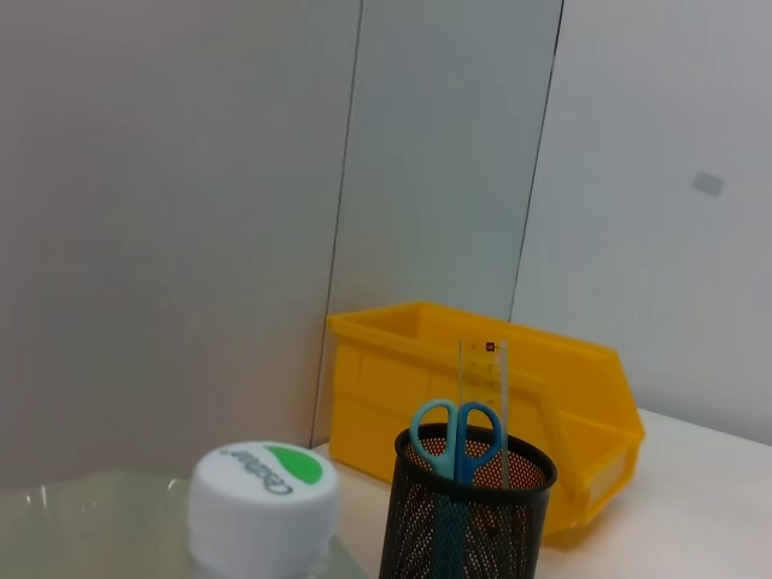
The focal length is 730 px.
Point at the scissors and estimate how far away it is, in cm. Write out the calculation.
Location: (454, 465)
Edge pixels: (422, 405), (487, 461)
Span in pixels = √((487 − 422)² + (461 − 405)²) = 86 px
True span ≈ 4.9 cm
Depth = focal length × true span ÷ span in pixels = 730 × 4.9 ÷ 86 = 41.6 cm
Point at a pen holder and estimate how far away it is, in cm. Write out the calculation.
Location: (451, 530)
Edge pixels: (389, 503), (545, 514)
Span in pixels = √((545 − 389)² + (514 − 503)²) = 156 px
True span ≈ 7.6 cm
Depth = focal length × true span ÷ span in pixels = 730 × 7.6 ÷ 156 = 35.6 cm
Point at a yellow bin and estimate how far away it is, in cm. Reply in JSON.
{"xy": [572, 404], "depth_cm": 59.9}
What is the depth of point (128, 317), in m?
0.436
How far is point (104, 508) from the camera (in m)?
0.392
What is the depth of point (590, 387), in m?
0.588
